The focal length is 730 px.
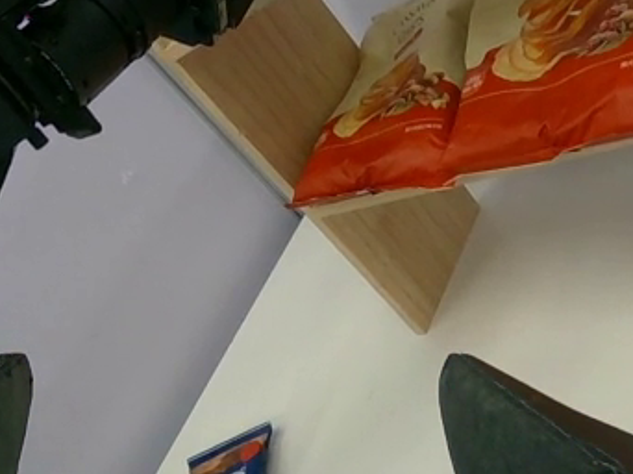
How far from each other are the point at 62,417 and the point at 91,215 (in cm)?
28.8

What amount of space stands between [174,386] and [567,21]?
765mm

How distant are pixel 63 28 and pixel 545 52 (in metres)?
0.337

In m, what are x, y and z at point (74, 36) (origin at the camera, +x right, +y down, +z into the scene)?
(-0.142, -0.118, 0.418)

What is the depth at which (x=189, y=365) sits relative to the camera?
3.623ft

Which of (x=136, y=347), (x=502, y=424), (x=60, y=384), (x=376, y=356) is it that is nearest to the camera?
(x=502, y=424)

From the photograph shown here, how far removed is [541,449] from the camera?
0.103 metres

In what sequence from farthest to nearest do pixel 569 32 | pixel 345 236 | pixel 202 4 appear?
pixel 345 236 → pixel 569 32 → pixel 202 4

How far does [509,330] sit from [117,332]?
0.556 m

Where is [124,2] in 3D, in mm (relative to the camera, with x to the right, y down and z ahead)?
(-117, -142, 437)

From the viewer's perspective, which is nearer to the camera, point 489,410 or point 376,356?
point 489,410

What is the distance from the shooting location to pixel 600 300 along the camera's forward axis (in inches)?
28.17

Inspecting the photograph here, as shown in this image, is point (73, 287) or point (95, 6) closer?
point (95, 6)

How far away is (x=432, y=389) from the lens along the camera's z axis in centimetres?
77.6

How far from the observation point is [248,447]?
33.76 inches

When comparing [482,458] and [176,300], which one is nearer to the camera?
[482,458]

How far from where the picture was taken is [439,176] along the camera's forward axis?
0.589m

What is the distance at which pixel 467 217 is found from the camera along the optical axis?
91.9cm

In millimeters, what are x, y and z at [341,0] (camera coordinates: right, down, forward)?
(29, -298, 942)

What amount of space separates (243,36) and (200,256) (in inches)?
19.77

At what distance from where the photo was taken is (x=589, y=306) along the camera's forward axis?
0.718 m

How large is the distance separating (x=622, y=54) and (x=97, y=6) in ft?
1.093

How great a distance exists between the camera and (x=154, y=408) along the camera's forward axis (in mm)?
1052
